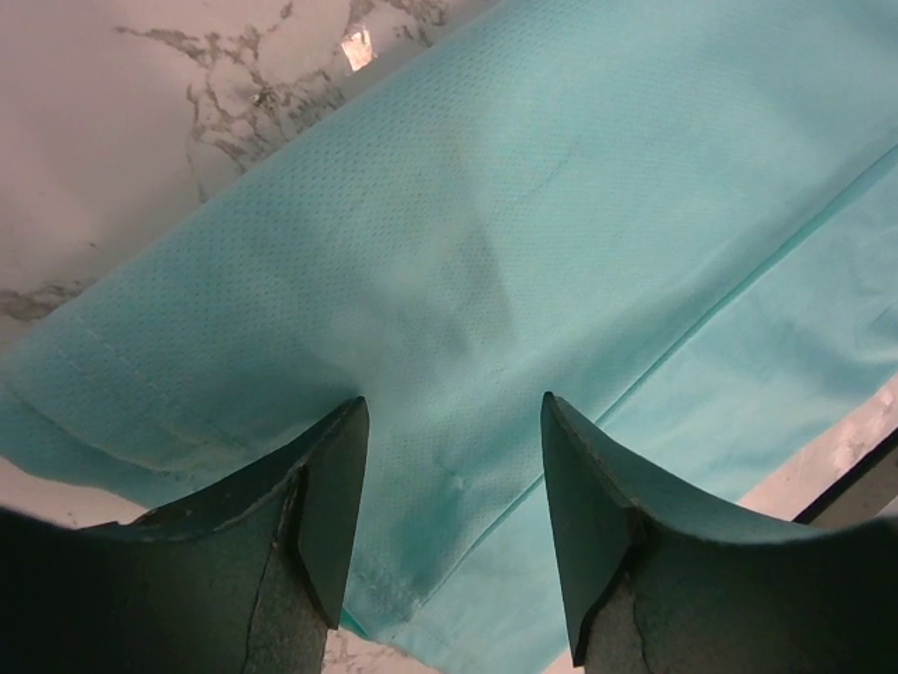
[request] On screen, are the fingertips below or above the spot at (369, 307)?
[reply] below
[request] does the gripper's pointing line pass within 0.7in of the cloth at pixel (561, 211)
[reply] no
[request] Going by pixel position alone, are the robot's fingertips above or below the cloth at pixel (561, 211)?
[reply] below
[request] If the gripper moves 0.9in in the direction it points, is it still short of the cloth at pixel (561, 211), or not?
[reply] yes
